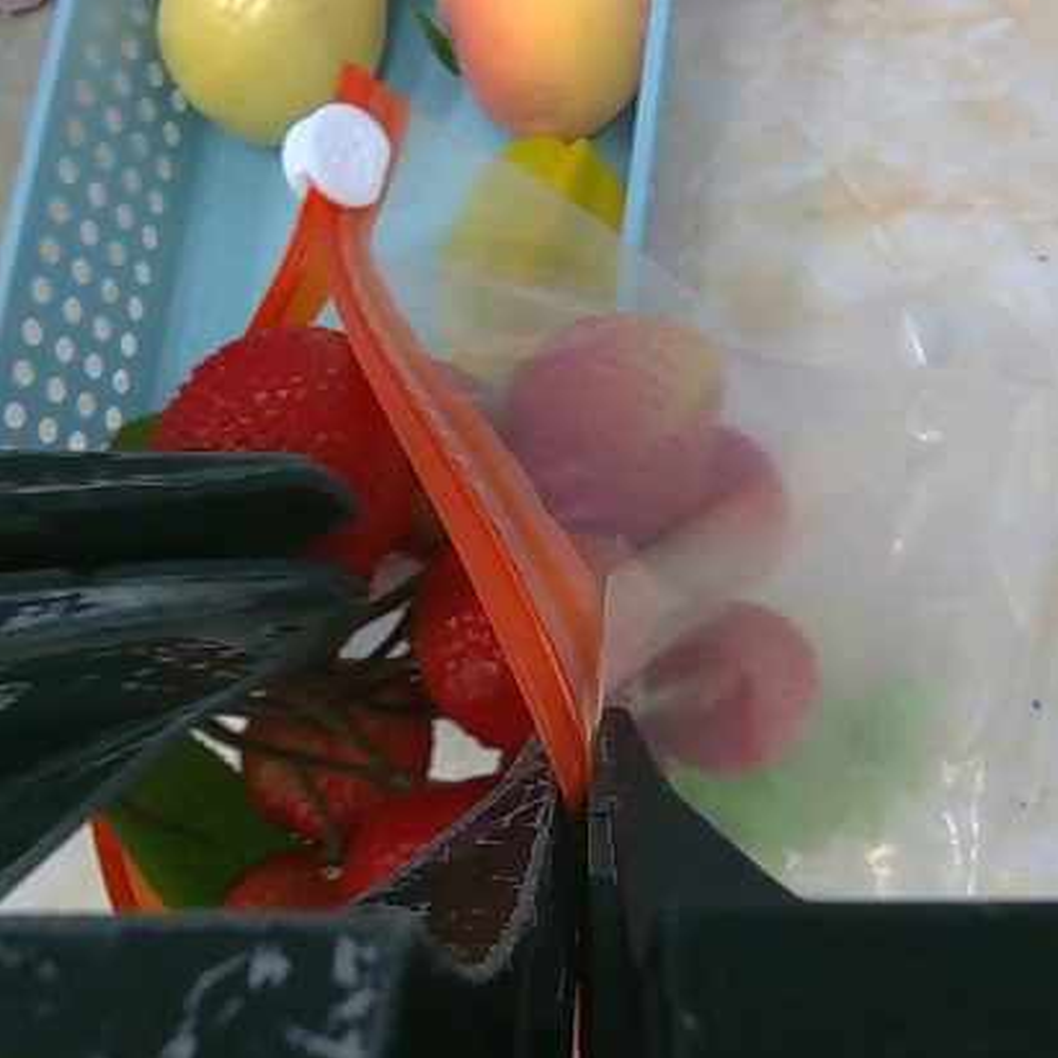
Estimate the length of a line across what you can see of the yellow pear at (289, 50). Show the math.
Actual span ≈ 7.8 cm
Edges: (161, 50), (380, 50)
Apparent span = 380 − 161 = 219 px
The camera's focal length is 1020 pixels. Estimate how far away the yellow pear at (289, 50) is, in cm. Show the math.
Depth = focal length × actual span / apparent span = 1020 × 7.8 / 219 = 36.3 cm
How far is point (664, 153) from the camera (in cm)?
39.9
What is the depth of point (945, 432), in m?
0.37
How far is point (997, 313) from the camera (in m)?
0.37
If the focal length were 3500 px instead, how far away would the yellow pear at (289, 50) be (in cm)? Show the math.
Depth = focal length × actual span / apparent span = 3500 × 7.8 / 219 = 124.7 cm
